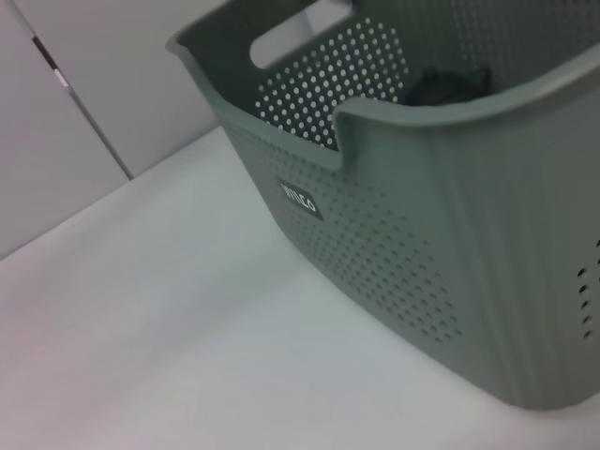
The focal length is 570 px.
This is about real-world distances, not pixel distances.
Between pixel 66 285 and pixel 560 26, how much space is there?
20.91 inches

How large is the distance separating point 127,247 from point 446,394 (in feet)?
1.346

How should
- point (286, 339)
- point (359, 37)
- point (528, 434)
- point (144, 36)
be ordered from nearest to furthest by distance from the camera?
point (528, 434) → point (286, 339) → point (359, 37) → point (144, 36)

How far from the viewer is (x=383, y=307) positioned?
1.172 ft

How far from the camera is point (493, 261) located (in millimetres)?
226

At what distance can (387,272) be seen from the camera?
0.311m

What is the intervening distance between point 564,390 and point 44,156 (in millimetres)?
631

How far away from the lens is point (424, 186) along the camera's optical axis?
221 mm

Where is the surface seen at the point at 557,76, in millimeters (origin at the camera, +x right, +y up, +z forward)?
(77, 47, 175)

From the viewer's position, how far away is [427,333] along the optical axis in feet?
1.064

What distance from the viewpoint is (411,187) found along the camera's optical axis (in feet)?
0.753

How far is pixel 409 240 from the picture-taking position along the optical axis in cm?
26.4

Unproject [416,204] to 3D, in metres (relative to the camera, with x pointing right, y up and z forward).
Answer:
(0.046, 0.010, 0.236)

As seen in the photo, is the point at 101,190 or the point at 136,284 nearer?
the point at 136,284

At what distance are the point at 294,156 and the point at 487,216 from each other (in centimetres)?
13.3

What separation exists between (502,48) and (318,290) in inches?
10.36

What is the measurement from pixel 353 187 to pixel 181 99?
1.770 feet

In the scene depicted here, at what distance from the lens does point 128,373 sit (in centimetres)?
46.4

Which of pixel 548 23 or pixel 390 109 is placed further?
pixel 548 23

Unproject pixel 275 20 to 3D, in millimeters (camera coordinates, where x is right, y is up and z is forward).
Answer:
(-26, 180, 494)

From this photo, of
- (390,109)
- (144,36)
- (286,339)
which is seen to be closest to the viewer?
(390,109)

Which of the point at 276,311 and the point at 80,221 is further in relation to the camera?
the point at 80,221

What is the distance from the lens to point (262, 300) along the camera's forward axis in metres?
0.469
